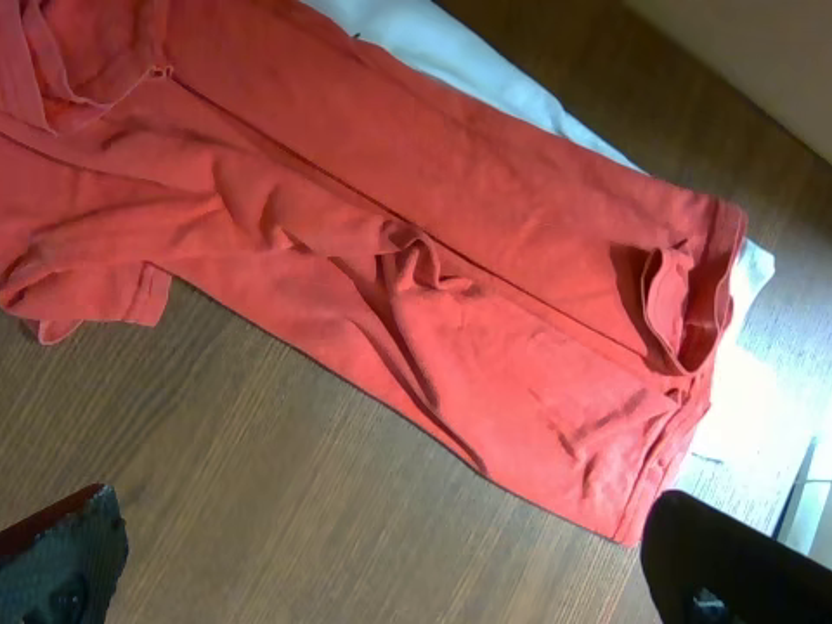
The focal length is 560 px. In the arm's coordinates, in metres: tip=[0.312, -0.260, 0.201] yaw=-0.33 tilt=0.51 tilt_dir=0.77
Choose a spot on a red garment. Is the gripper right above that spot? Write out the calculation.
Red garment: at (120, 144)
Where the gripper would land: (287, 381)
Gap right in the picture ≈ -0.083 m
Gap up in the picture ≈ 0.118 m
Picture right, in the arm's axes = (cos(yaw), sin(yaw)) = (cos(-0.33), sin(-0.33)) = (0.946, -0.324)
Picture up, in the arm's axes = (-sin(yaw), cos(yaw)) = (0.324, 0.946)
Move = gap right · picture right + gap up · picture up = -0.083 · (0.946, -0.324) + 0.118 · (0.324, 0.946) = (-0.040, 0.139) m
Target = tip + move = (0.312, -0.260) + (-0.040, 0.139) = (0.272, -0.121) m
Distance to move = √((-0.040)² + 0.139²) = 0.145 m
Lined up (within 0.02 m)? 0.145 ≥ 0.02, so no
